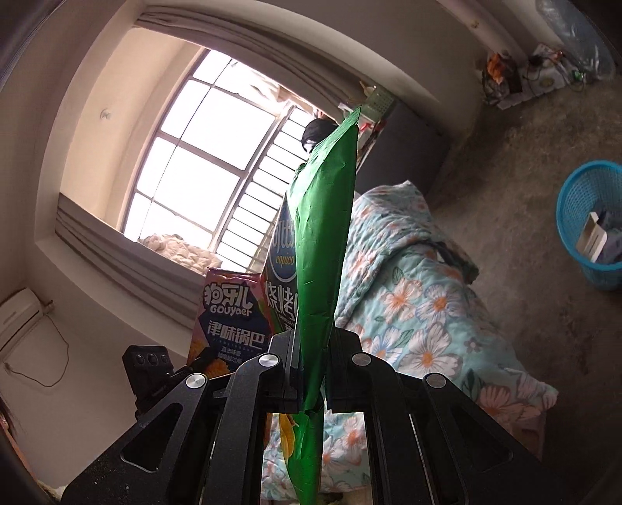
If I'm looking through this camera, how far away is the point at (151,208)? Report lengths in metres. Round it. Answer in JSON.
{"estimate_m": 2.48}
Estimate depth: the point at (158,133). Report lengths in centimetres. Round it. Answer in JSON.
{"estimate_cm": 223}
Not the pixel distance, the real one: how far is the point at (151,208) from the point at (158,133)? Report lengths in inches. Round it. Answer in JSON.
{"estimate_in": 38}
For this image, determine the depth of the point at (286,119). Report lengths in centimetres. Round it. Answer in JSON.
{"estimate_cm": 222}
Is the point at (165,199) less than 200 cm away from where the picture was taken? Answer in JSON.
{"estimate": false}
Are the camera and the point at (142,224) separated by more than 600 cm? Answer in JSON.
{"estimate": false}
